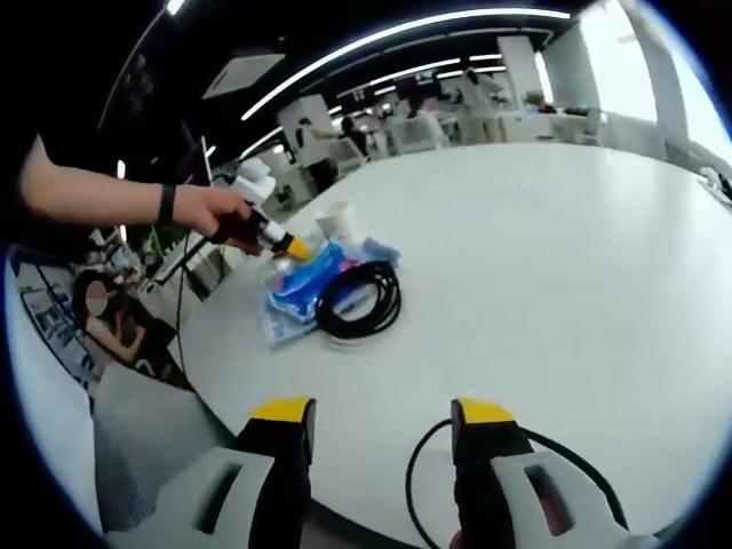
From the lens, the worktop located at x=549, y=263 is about 0.8 ft away.
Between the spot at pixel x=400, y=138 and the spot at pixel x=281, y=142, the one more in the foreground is the spot at pixel x=400, y=138.
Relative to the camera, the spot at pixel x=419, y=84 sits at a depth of 7.6 ft.
